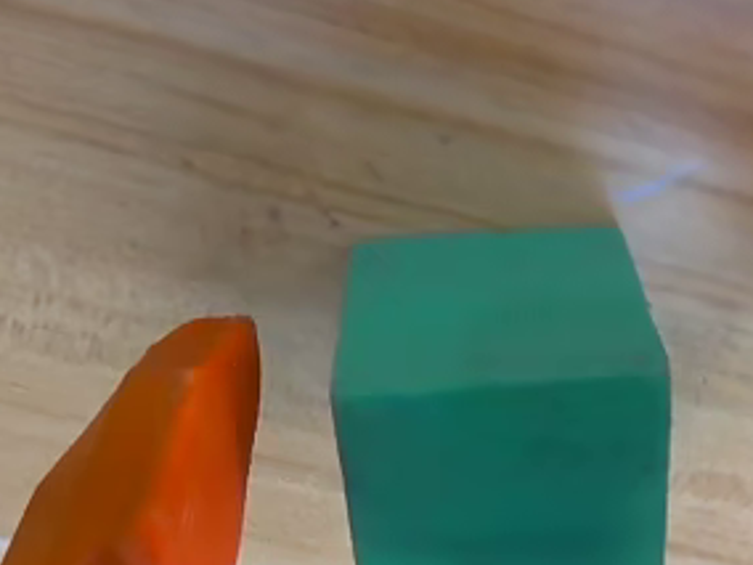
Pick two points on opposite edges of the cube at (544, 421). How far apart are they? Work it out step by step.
True span ~ 3.9 cm
Edges: (336, 432), (670, 415)
Span in the image = sqrt((670 - 336)**2 + (432 - 415)**2) = 334 px
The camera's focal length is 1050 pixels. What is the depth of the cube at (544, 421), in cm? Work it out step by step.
Distance from the camera = focal length * true span / span in the image = 1050 * 3.9 / 334 = 12.3 cm
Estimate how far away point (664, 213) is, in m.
0.156
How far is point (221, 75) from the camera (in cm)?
14.3
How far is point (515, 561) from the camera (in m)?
0.132
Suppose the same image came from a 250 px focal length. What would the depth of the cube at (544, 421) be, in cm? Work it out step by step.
Distance from the camera = focal length * true span / span in the image = 250 * 3.9 / 334 = 2.9 cm
